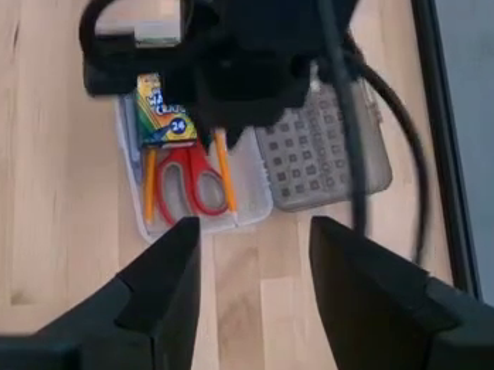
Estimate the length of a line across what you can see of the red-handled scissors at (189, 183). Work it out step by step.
Actual size ≈ 6.7 cm
Edges: (157, 190), (219, 177)
Size in the image = sqrt((219 - 157)^2 + (190 - 177)^2) = 63 px
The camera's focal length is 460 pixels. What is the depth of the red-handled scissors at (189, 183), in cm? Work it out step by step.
Distance from the camera = focal length * actual size / size in the image = 460 * 6.7 / 63 = 48.9 cm
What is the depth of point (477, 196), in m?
1.660
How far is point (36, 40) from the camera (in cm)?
45.6
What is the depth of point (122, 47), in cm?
28.5
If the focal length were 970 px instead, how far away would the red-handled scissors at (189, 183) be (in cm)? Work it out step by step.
Distance from the camera = focal length * actual size / size in the image = 970 * 6.7 / 63 = 103.2 cm
